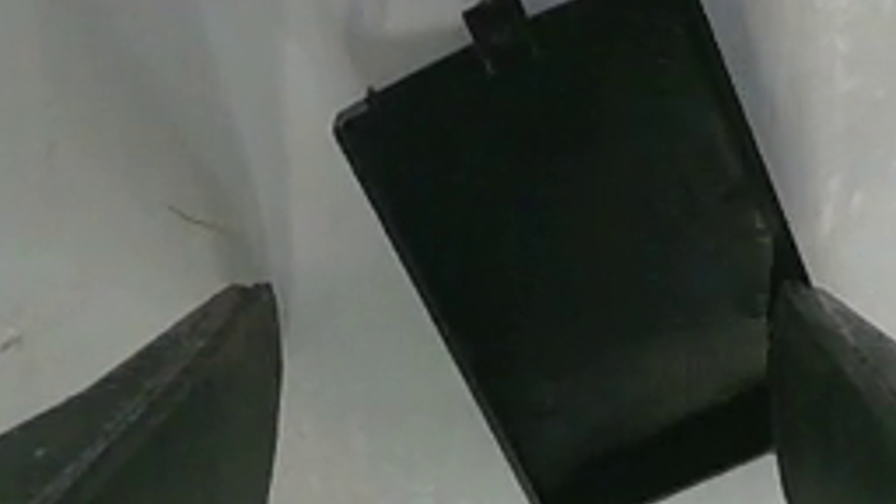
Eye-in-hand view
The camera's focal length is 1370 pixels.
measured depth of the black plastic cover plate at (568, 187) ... 147 mm.
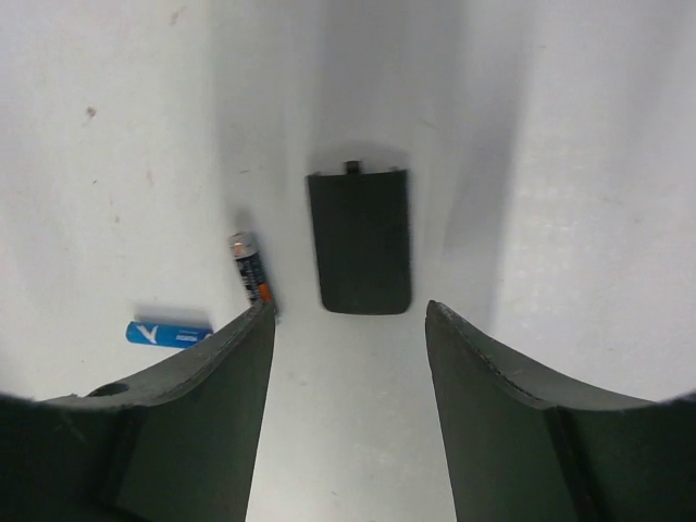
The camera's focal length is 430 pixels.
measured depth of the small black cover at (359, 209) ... 160 mm.
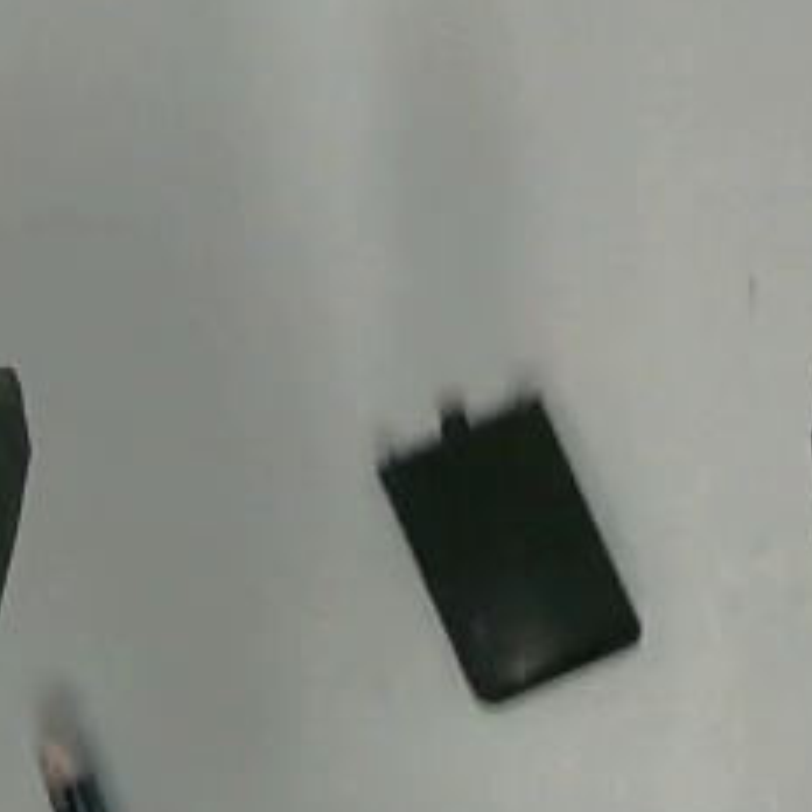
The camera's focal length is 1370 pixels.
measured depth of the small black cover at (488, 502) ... 291 mm.
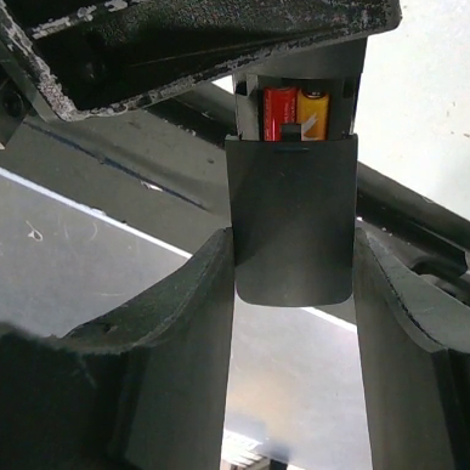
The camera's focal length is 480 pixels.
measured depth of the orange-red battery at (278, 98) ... 129 mm.
